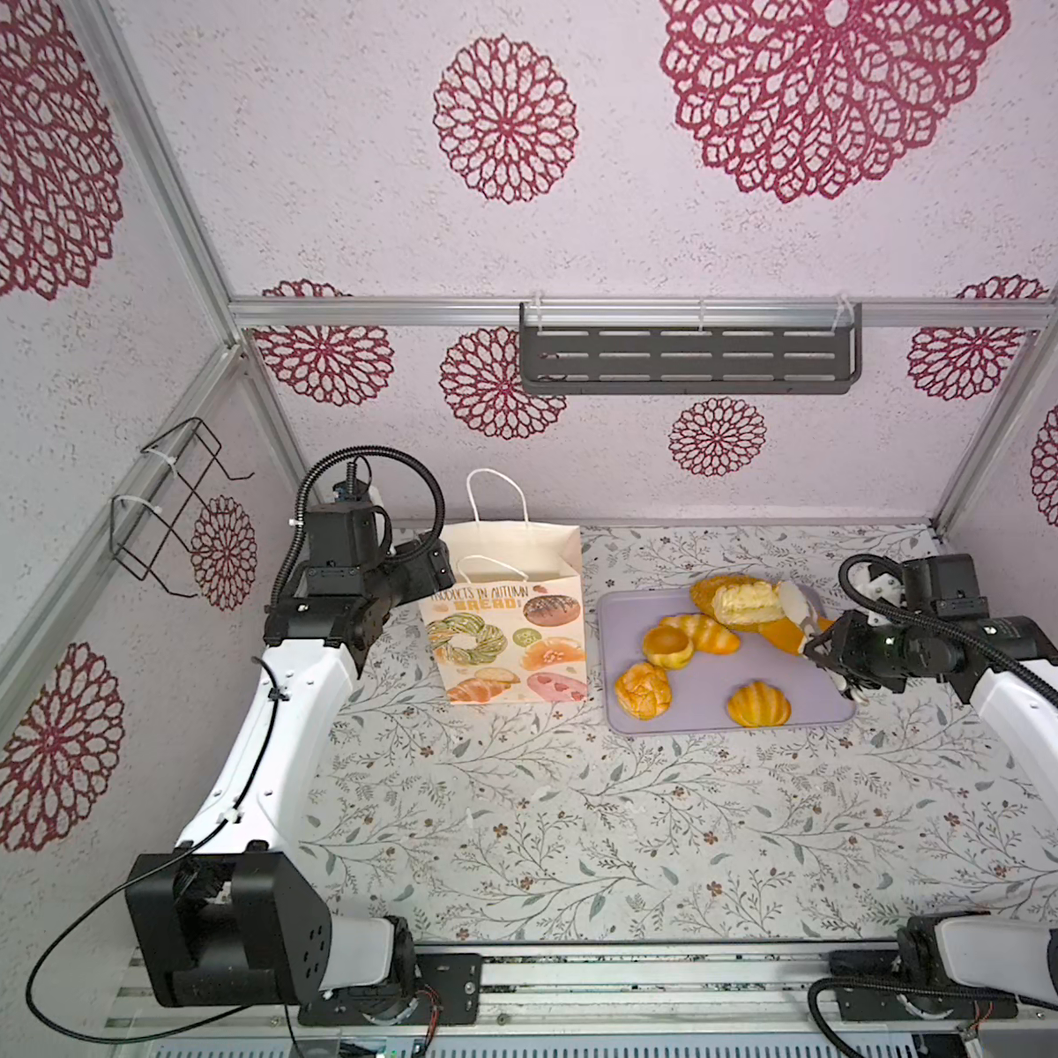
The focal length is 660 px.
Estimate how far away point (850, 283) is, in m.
0.935
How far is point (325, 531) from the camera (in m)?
0.594
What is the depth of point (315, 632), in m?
0.546
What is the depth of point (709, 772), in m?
0.927
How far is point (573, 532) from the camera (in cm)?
86.6
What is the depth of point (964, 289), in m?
0.945
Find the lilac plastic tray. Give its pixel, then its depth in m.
(699, 700), 0.995 m
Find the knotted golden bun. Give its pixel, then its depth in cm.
(644, 690), 96.6 cm
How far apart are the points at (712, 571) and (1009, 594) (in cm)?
49.4
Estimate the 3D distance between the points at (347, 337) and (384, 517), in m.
0.489
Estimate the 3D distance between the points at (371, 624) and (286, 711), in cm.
12.2
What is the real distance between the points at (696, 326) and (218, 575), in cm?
78.5
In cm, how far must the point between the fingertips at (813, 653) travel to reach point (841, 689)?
8.6
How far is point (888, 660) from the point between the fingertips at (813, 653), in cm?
13.9
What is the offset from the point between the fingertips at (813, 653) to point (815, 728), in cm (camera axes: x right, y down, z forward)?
5.0, 12.6, 14.9
